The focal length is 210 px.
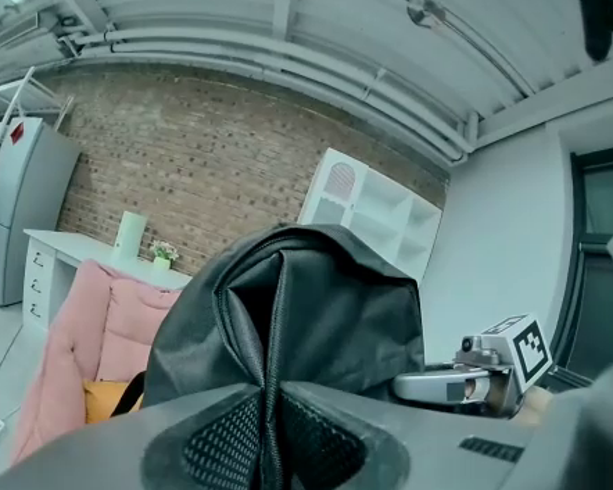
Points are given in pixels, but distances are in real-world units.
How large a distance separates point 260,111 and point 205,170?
2.183 ft

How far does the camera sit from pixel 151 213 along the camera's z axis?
4.539 feet

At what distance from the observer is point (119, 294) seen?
52.0cm

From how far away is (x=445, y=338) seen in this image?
138.4 centimetres

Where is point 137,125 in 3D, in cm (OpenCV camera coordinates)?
(-138.3, -110.3, 137.5)

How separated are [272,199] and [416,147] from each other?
146.1 cm

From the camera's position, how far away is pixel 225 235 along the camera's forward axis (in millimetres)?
1504

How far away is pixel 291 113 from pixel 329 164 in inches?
27.49

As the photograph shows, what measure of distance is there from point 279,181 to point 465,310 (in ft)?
5.535

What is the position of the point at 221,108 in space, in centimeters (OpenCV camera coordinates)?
(-66.1, -115.9, 153.8)

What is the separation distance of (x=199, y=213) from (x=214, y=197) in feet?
0.541

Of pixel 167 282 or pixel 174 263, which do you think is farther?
pixel 174 263

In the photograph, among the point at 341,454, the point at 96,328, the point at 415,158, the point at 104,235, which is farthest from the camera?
the point at 415,158

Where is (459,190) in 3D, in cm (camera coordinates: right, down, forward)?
(145.1, -54.5, 182.1)

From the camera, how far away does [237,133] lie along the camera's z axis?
5.115 ft

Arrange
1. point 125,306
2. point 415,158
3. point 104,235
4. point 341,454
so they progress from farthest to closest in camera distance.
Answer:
point 415,158
point 104,235
point 125,306
point 341,454

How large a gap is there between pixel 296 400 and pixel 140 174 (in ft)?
6.442

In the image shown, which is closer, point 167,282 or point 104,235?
point 167,282

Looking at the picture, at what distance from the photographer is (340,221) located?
1.366 m

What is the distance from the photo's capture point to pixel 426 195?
6.269 ft

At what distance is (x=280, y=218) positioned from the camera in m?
1.598

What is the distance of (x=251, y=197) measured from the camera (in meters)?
1.559

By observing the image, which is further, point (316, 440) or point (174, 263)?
point (174, 263)
